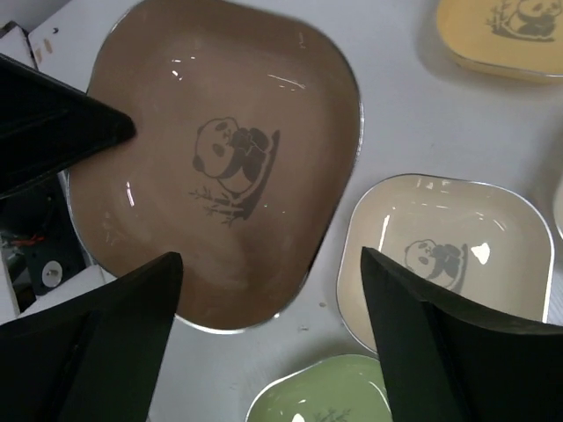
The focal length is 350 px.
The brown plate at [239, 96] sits 18.3 cm from the camera.
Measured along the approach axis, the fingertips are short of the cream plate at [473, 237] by 8.5 cm.
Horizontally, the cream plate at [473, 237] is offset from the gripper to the right.
